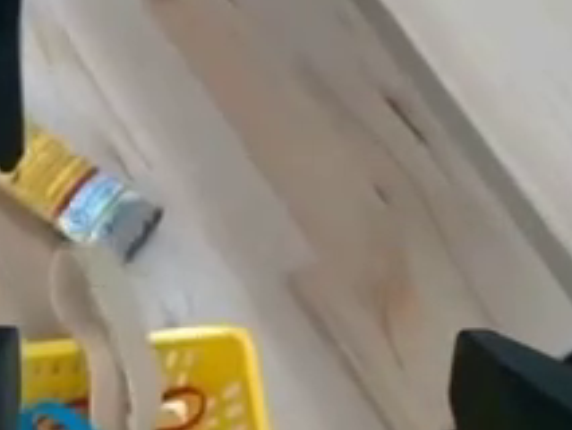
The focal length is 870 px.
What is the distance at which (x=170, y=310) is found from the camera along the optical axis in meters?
0.370

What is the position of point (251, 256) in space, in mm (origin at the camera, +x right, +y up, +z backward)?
(-17, -18, -390)

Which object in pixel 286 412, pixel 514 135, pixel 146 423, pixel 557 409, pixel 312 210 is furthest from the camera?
pixel 312 210

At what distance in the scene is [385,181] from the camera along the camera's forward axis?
1.389 feet

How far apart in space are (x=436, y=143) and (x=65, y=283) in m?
0.201

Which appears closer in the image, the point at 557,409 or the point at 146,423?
the point at 557,409

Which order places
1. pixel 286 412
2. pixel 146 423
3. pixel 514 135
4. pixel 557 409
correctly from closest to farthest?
pixel 557 409 < pixel 514 135 < pixel 146 423 < pixel 286 412

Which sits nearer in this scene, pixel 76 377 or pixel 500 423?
pixel 500 423

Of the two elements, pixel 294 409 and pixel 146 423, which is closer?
pixel 146 423

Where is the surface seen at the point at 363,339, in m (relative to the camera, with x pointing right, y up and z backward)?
(0.032, -0.054, -0.389)

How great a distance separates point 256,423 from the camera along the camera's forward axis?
303 mm

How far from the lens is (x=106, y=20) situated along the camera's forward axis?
0.418m

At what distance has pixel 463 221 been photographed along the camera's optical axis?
0.426 m

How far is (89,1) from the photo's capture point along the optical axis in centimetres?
42.1

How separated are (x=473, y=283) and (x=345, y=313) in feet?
0.212

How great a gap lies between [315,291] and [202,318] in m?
0.053

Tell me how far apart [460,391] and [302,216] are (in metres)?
0.297

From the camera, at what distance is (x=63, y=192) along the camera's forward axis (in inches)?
14.10

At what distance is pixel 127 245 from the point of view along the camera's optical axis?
0.367 m

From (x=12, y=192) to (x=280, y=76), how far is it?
0.145m

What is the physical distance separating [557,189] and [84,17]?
0.249 m

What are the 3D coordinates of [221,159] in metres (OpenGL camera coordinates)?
(-0.031, 0.026, -0.405)

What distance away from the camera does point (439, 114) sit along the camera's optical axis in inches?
10.70
